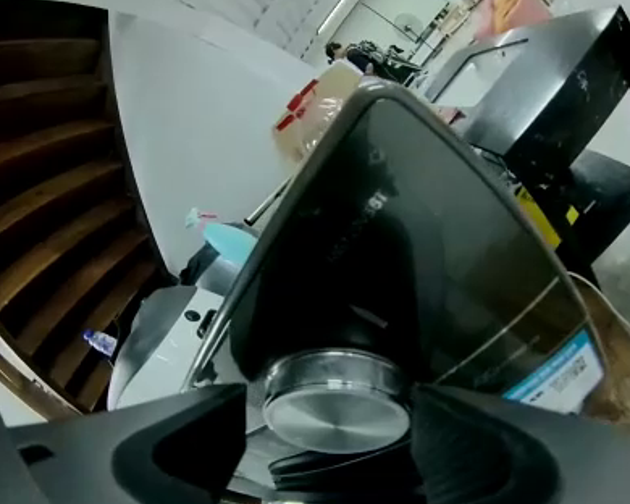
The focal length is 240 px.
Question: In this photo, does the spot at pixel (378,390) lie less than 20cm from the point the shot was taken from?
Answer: yes

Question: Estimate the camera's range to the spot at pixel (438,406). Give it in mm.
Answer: approx. 65mm

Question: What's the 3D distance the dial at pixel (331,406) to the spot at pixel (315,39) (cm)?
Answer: approx. 702.5cm

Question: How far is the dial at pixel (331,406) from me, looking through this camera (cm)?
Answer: approx. 8.4cm

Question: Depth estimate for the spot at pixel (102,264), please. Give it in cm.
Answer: approx. 128.9cm

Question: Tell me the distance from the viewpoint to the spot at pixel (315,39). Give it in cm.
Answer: approx. 484.3cm

